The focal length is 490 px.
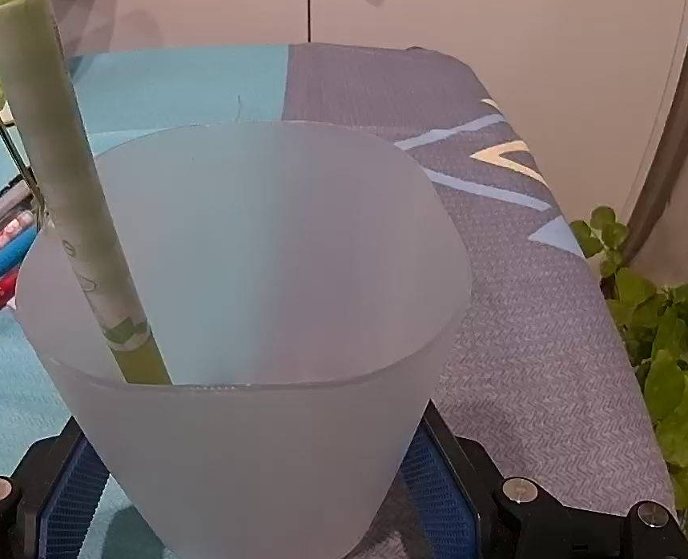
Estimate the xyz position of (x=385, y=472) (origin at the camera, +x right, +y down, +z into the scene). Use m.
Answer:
(0.009, 0.038, 0.092)

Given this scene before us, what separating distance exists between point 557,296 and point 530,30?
19.44 inches

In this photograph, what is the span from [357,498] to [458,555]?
2.5 centimetres

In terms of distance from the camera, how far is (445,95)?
1.140ft

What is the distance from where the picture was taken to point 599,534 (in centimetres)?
7.4

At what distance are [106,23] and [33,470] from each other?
0.667m

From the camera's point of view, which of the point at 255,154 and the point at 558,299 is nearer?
the point at 255,154

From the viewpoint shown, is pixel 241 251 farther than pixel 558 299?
No

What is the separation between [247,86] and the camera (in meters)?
0.342

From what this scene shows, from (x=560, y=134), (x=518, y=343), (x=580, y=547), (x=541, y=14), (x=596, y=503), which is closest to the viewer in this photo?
(x=580, y=547)

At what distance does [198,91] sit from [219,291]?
0.893ft

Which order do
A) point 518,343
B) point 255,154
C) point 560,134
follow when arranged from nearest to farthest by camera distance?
1. point 255,154
2. point 518,343
3. point 560,134

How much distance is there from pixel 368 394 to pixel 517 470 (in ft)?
0.341

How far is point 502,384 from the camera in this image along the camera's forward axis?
170mm

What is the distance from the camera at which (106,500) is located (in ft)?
0.411

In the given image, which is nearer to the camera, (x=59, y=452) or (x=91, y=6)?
(x=59, y=452)

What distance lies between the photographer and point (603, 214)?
0.506 m

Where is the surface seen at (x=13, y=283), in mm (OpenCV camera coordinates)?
(-142, 3, 179)

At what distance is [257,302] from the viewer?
0.119 meters

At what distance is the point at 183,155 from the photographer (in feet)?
0.321

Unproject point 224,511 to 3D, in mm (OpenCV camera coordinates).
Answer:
(-22, 45, 86)

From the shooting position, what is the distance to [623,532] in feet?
0.239

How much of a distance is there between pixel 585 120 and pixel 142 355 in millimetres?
709
